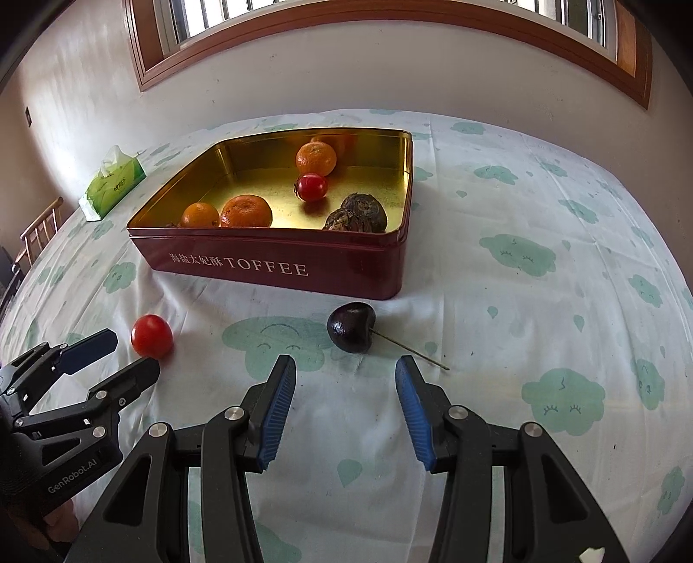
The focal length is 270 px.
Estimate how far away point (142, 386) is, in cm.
11.9
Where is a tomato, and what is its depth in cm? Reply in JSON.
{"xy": [151, 335], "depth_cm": 13.7}
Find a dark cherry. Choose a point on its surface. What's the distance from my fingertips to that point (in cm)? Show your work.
Where the fingertips would meet: pixel (347, 367), depth ≈ 12.9 cm
Dark cherry: pixel (352, 326), depth ≈ 13.6 cm
Forward = object depth − fingertip depth = 13.6 − 12.9 = 0.7 cm
Right of the fingertips ≈ 0.2 cm
Down from the fingertips ≈ -2.0 cm
Straight-line distance = √(forward² + right² + down²) = √(0.7² + 0.2² + (-2.0)²) = 2.1 cm
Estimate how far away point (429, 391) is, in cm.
8.8
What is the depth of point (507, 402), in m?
0.12
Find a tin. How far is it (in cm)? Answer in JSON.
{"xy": [269, 270], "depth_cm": 16.7}
